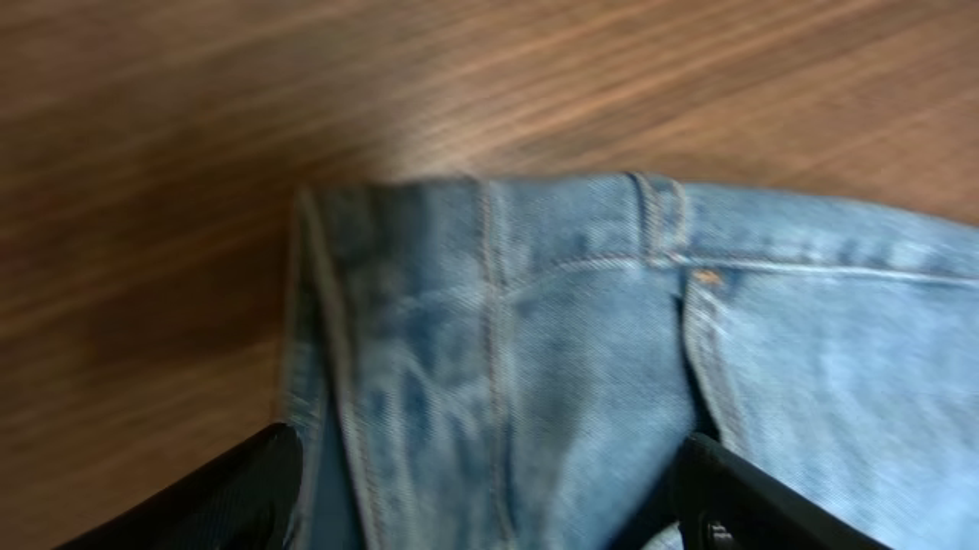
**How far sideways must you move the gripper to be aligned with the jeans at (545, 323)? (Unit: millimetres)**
Maybe 16 mm right.

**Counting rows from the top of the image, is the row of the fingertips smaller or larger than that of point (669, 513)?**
The row number is smaller for the fingertips.

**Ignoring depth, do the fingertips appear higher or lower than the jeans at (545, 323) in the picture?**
In the picture, the fingertips appear lower than the jeans at (545, 323).

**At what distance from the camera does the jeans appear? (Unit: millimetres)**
I'd say 138 mm.

